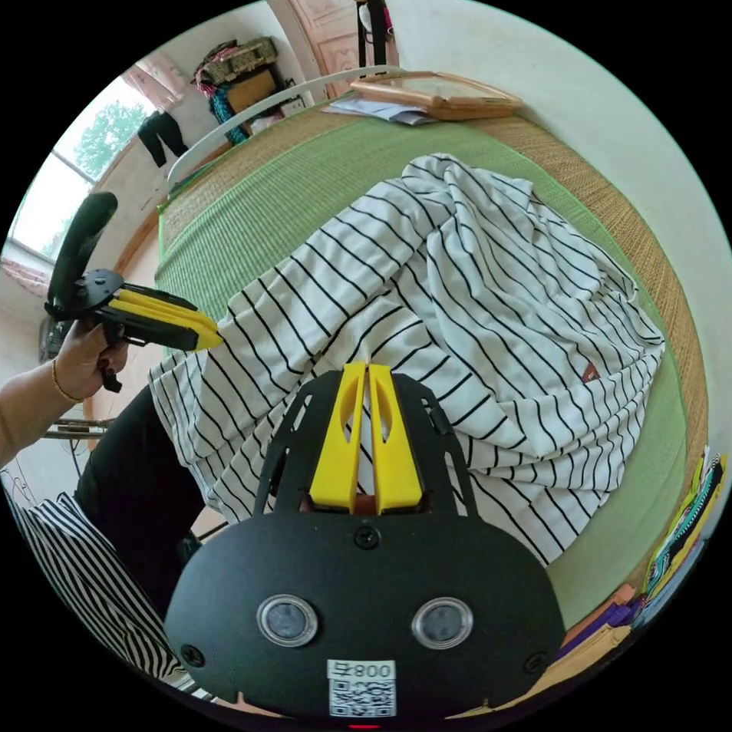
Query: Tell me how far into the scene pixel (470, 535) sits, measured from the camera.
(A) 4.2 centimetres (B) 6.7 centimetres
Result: A
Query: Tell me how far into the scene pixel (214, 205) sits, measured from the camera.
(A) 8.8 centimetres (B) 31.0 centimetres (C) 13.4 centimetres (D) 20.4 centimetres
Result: B
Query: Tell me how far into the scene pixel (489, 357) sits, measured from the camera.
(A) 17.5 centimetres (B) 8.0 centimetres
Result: A
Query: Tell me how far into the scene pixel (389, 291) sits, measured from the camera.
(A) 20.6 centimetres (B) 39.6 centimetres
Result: A
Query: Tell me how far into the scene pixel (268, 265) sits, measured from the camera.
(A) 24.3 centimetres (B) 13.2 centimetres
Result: A
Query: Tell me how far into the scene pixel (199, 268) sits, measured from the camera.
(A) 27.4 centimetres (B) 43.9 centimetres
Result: A
